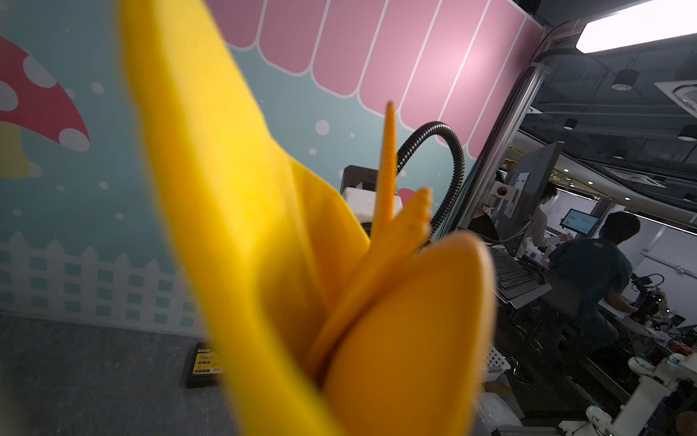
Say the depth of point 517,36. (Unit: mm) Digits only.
557
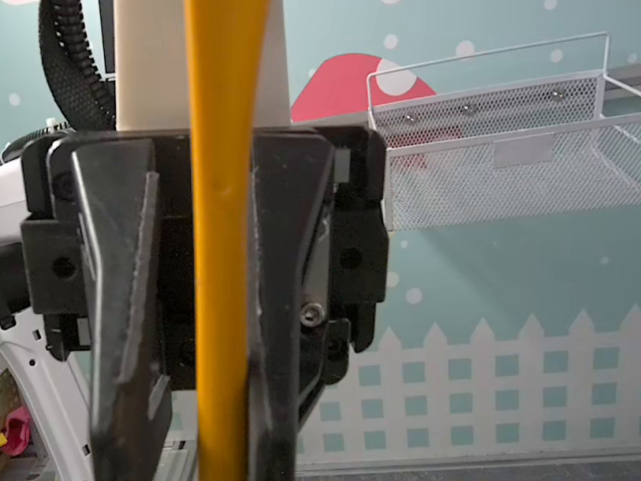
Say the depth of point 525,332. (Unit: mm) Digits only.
761
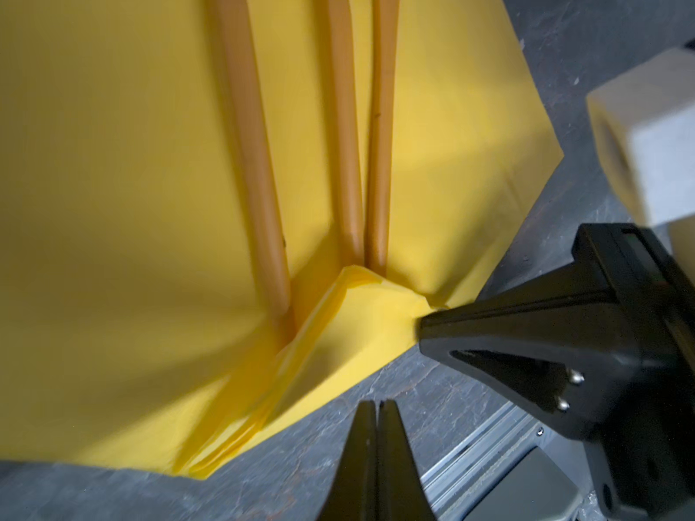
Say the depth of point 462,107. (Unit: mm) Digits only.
115
